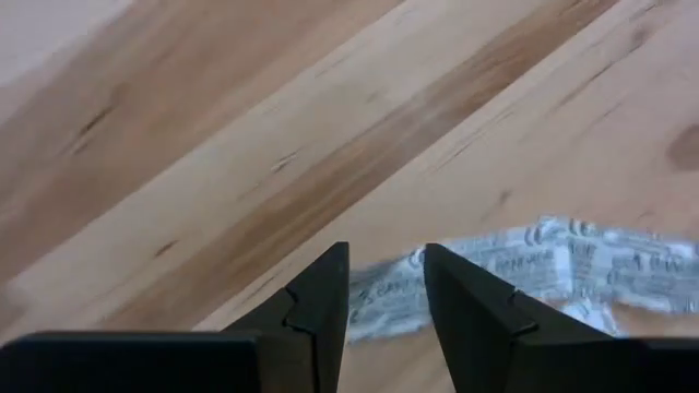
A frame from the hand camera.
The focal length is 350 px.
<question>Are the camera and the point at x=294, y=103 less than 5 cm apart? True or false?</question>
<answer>false</answer>
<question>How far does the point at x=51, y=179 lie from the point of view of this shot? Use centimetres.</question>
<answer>10.2</answer>
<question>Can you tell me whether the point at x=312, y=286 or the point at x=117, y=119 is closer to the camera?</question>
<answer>point at x=312, y=286</answer>
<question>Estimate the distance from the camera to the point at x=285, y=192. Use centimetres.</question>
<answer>11.4</answer>
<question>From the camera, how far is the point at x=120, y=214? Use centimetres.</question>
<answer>10.6</answer>
